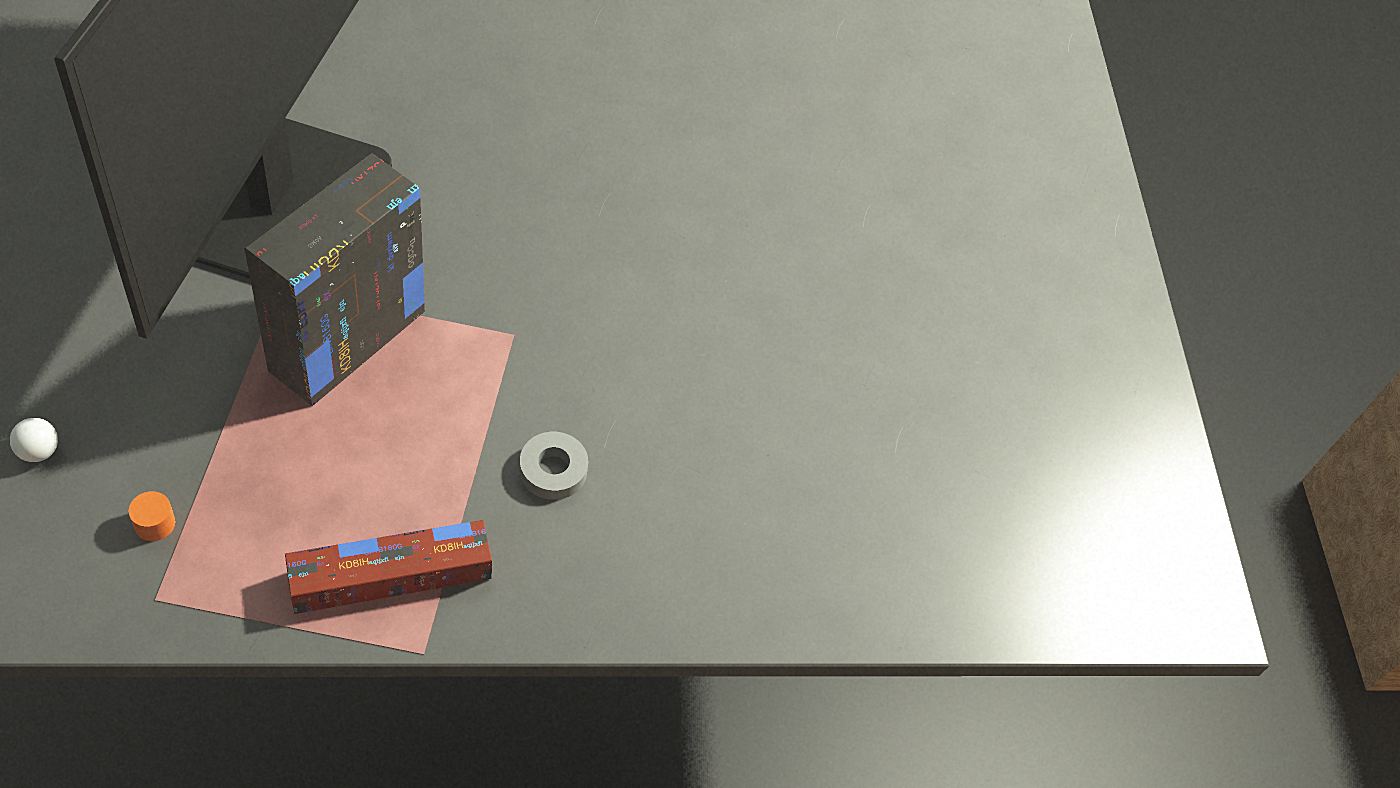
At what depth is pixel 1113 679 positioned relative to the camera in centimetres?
256.4

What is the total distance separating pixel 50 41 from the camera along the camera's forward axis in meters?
1.803

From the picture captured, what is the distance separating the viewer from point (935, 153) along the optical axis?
1882mm

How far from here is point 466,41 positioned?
188.7 centimetres

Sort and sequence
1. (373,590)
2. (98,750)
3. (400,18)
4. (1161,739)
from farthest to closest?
(1161,739) → (98,750) → (400,18) → (373,590)

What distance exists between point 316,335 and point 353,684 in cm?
104.6

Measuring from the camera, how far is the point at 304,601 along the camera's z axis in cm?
143.5

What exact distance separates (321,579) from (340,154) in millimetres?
548

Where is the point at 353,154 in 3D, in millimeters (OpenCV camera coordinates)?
(-393, -272, 1753)

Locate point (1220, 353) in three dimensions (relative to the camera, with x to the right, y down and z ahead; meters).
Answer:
(1.002, -0.078, 2.974)

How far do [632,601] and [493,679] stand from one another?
99.1cm

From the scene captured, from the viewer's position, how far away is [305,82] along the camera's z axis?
1640 millimetres

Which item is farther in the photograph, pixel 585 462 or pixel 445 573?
pixel 585 462

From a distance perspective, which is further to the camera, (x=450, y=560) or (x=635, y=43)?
(x=635, y=43)

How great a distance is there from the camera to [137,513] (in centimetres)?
145.7

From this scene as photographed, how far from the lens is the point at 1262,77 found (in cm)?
342.1

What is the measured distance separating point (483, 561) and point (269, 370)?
32.5cm
